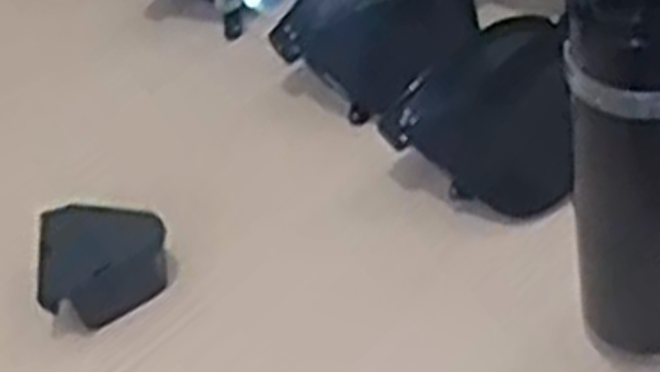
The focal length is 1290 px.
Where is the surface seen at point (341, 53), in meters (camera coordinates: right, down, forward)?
(0.004, -0.045, 0.436)

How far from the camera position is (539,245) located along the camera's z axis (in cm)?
38.7

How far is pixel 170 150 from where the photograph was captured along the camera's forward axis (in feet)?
1.477

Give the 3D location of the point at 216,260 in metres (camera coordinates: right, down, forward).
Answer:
(-0.037, 0.024, 0.428)

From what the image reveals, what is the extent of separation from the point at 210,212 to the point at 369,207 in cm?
5.6

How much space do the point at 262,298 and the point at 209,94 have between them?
81 millimetres

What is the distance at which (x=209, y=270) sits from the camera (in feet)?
1.403

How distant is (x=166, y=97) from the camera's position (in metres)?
0.463

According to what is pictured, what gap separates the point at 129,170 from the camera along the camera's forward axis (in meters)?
0.451

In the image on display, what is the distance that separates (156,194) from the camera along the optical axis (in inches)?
17.40

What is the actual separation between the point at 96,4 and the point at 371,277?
0.169m

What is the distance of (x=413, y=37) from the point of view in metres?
0.431

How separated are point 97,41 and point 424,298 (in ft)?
0.554

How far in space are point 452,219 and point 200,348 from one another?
0.304 feet

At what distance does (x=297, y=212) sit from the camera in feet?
1.391

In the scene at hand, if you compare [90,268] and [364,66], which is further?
[364,66]

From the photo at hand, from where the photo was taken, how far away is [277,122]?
0.441 m

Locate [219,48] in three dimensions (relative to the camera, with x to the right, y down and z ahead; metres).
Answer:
(-0.040, -0.050, 0.471)

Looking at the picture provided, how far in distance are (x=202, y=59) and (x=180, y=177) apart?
51mm

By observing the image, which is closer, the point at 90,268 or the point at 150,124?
the point at 90,268
